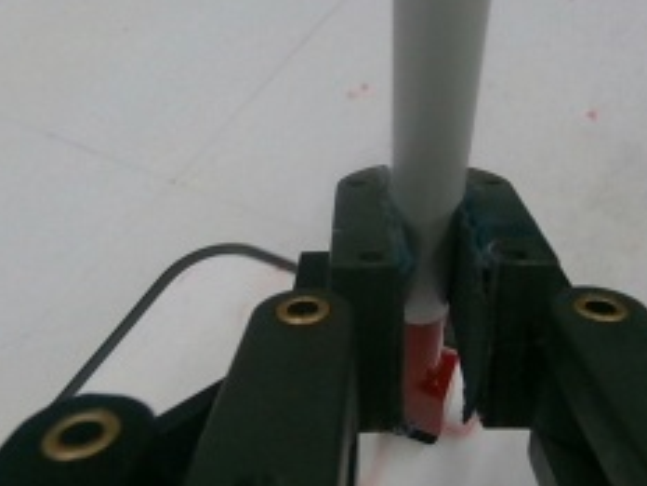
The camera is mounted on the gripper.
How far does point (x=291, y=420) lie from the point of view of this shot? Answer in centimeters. 6.0 cm
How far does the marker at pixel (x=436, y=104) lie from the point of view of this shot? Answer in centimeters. 8.4 cm
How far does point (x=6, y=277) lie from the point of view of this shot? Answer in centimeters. 17.9 cm
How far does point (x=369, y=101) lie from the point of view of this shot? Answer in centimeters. 21.3 cm
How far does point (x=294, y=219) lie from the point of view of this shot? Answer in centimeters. 18.3 cm
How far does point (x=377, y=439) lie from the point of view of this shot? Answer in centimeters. 13.4 cm
